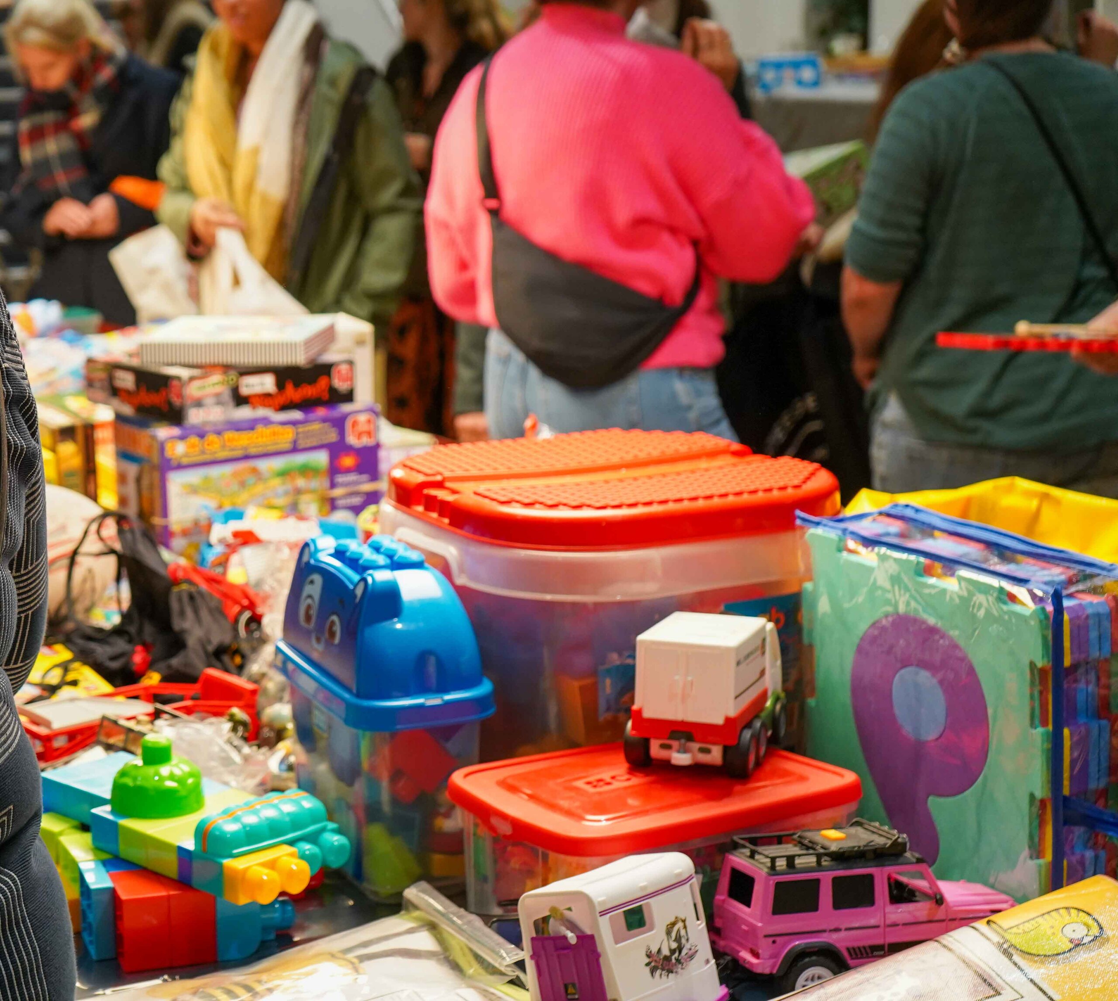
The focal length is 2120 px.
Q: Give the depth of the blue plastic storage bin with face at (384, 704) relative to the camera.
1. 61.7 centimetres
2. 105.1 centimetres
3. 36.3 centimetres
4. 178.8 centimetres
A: 4
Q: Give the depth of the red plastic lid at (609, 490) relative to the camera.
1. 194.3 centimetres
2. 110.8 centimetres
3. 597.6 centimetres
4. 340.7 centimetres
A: 1
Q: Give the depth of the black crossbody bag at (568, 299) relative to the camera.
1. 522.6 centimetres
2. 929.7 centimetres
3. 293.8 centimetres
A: 3
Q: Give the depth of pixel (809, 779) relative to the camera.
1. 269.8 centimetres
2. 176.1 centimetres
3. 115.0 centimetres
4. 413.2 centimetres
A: 2
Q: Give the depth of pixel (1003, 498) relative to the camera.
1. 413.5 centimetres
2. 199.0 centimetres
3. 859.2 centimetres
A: 2
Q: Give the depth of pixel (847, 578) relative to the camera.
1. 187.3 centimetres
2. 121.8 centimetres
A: 1
